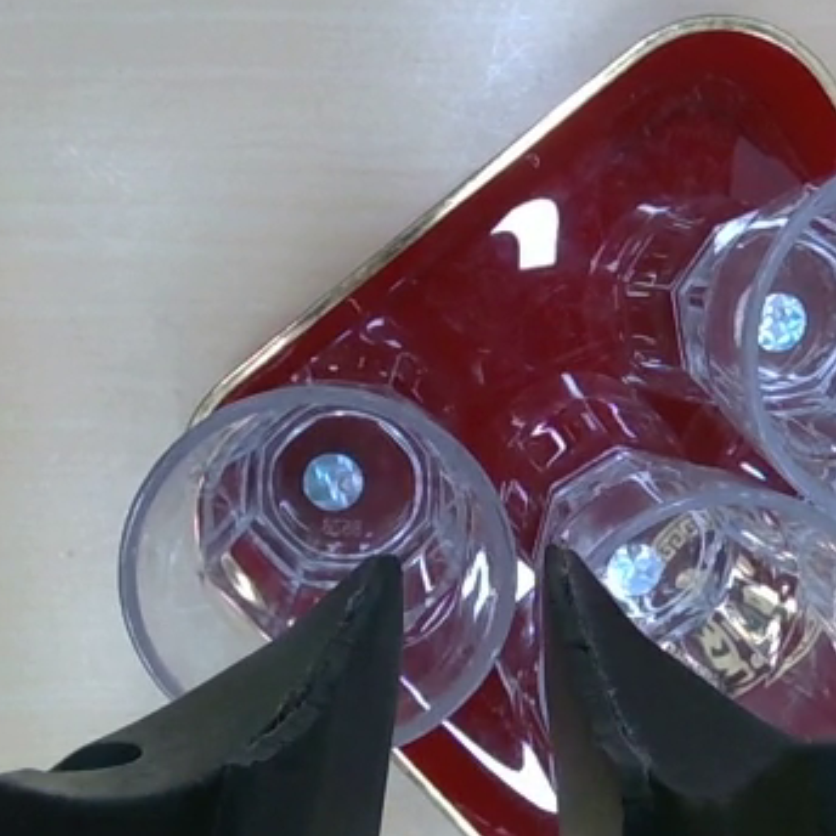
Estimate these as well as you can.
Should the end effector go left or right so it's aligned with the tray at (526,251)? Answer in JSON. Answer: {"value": "right"}
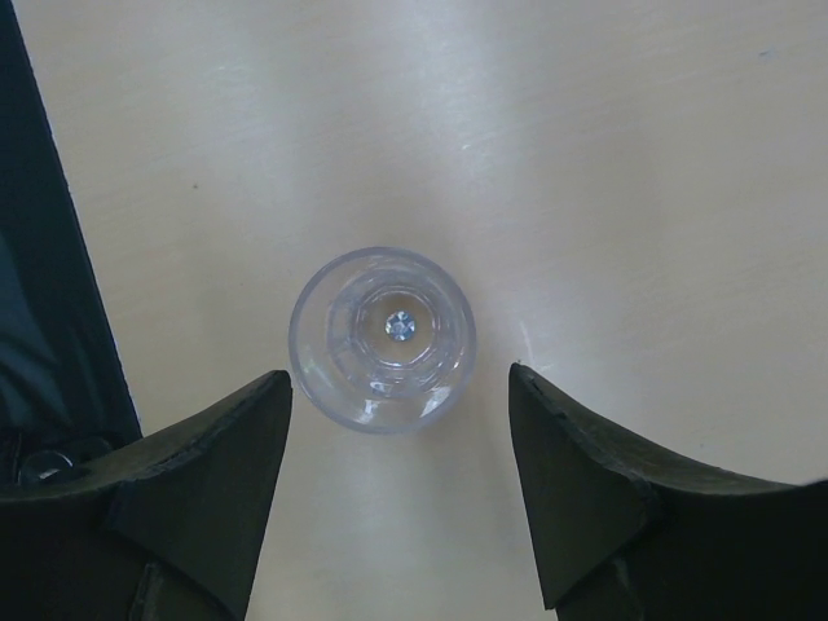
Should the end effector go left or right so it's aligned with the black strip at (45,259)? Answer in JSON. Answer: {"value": "left"}
